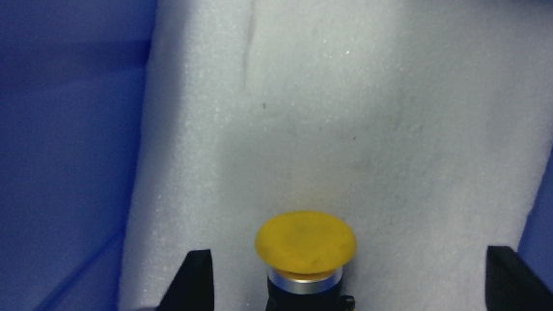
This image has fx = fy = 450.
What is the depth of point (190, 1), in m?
0.181
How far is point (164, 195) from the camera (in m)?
0.190
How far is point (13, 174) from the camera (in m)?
0.116
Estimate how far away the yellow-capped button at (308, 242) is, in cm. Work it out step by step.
Real span: about 3.8 cm
Opposite edges: (255, 242), (355, 242)
Span in the image = 355 - 255 = 100 px
Distance from the camera = focal length * real span / span in the image = 450 * 3.8 / 100 = 17.1 cm
